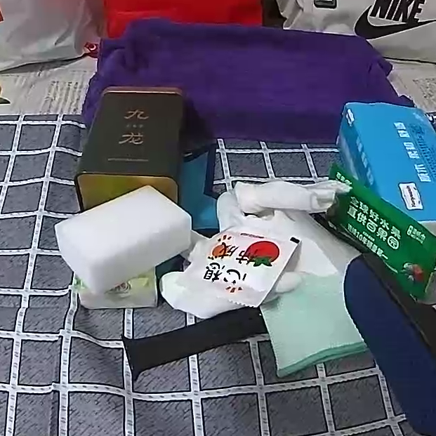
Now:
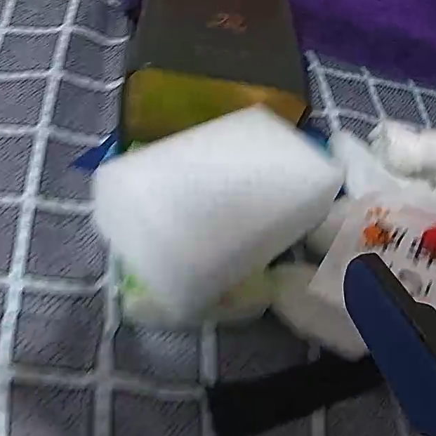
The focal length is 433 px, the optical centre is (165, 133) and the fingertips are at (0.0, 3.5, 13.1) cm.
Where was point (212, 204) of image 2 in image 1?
[109, 239]
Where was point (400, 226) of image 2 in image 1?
[234, 245]
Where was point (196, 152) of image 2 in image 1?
[106, 215]
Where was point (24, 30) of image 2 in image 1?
[27, 152]
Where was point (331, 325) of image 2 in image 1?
[189, 303]
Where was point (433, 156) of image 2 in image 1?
[264, 201]
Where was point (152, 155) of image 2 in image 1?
[83, 219]
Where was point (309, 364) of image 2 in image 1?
[188, 327]
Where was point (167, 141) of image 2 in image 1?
[90, 211]
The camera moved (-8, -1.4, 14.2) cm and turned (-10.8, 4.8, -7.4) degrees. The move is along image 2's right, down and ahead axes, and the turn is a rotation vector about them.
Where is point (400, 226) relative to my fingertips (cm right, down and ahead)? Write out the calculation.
Same point in image 1: (234, 245)
Lens distortion: too large to triangulate
Depth ≈ 15.6 cm
Right of the camera ≈ 9.6 cm
Down from the camera ≈ 3.8 cm
Offset = (right, down, depth) - fingertips = (9.6, 3.8, 15.6) - (0.0, 3.5, 13.1) = (9.6, 0.3, 2.5) cm
Would closing now pinch that exact spot? no
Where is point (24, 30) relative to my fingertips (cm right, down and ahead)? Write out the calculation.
Same point in image 1: (27, 152)
Lens distortion: noticeable, but triangulation still works here
Without the rotation = (27, 152) rotated by (10.8, -4.8, 7.4) degrees = (-12, 48)
Parallax in x = -12 - 24 = -36 px
Pixels from centre = -12 - 165 = -177 px
Depth = (focal length · move right - pixels from centre · move ahead) / parallax = (433 · (-8) - (-177) · 14.2) / (-36) = (-3464 - (-2513.4)) / (-36) = -950.6 / (-36) = 26.4 cm
Right of the camera ≈ -9.1 cm
Down from the camera ≈ -6.7 cm
Offset = (right, down, depth) - fingertips = (-9.1, -6.7, 26.4) - (0.0, 3.5, 13.1) = (-9.1, -10.2, 13.3) cm
Would closing now pinch that exact spot? no
